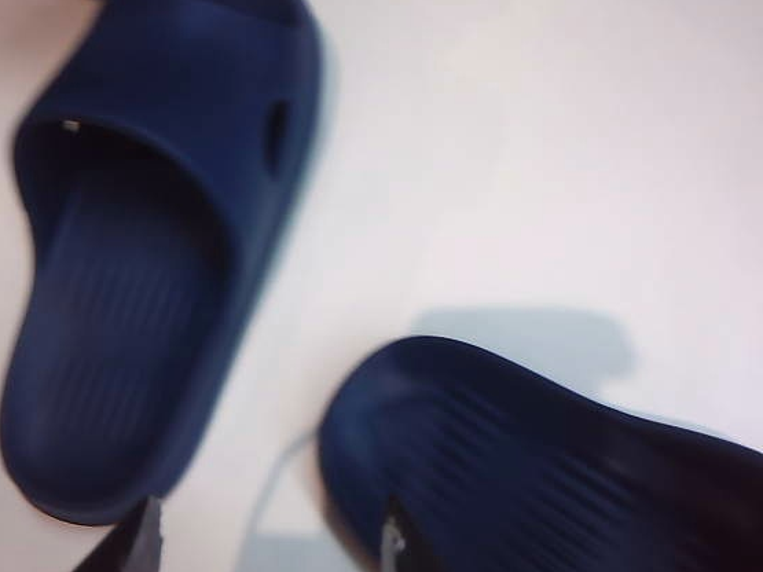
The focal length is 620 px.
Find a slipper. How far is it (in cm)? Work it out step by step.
Position in the image: (168, 197)
Opposite edges: (18, 181), (263, 273)
Size in the image = √((263 − 18)² + (273 − 181)²) = 262 px
Physical size ≈ 12.4 cm
Distance = focal length × physical size ÷ size in the image = 620 × 12.4 ÷ 262 = 29.3 cm
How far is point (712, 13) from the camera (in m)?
0.296
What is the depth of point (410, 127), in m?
0.320
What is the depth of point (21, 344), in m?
0.291
